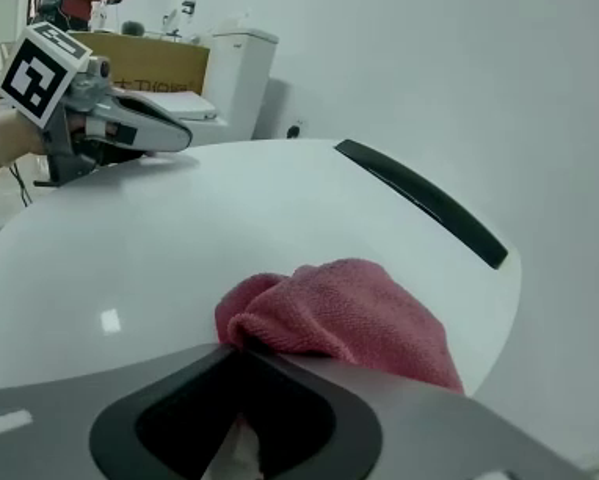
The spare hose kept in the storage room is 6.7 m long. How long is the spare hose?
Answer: 6.7 m
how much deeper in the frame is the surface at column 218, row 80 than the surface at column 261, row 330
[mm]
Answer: Approximately 653 mm.
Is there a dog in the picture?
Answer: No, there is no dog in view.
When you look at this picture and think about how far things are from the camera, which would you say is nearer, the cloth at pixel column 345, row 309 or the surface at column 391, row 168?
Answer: It looks like the cloth at pixel column 345, row 309 is nearer.
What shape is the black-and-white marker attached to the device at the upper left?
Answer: A cube
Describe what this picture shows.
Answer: A gripper holds a reddish-pink cloth against a smooth white surface, with another gripper at the upper left and a brown cardboard box in the background.
